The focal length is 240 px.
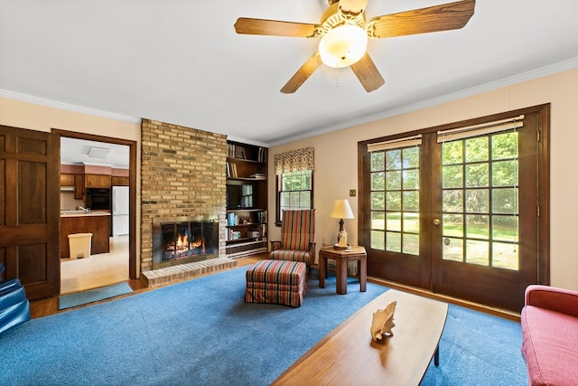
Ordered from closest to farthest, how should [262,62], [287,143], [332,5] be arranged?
[332,5]
[262,62]
[287,143]

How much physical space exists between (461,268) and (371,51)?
8.63ft

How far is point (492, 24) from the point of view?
169cm

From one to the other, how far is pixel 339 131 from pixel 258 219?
264 cm

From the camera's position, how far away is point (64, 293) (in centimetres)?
309

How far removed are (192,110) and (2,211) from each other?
8.02 ft

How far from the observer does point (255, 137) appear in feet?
15.9

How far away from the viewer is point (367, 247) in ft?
11.9

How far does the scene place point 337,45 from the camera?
1.30 meters

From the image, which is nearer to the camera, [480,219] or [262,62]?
[262,62]

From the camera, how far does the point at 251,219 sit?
5.41 m

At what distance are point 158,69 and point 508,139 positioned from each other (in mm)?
3666

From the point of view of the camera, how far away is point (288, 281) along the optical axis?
2668 mm

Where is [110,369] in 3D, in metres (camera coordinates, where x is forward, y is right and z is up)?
(1.72, -1.30, -1.29)

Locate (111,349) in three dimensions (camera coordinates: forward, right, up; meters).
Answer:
(1.94, -1.46, -1.29)

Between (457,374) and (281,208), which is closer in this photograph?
(457,374)

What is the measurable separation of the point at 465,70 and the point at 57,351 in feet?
14.4

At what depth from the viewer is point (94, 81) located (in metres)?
2.49

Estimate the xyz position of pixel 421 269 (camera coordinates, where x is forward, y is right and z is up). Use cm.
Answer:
(311, 175, -101)

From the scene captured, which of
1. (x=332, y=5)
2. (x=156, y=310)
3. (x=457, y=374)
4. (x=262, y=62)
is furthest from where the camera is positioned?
(x=156, y=310)

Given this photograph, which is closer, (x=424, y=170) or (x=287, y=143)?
(x=424, y=170)

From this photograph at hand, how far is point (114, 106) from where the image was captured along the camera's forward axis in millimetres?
3154

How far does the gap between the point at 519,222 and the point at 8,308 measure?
4.92 meters
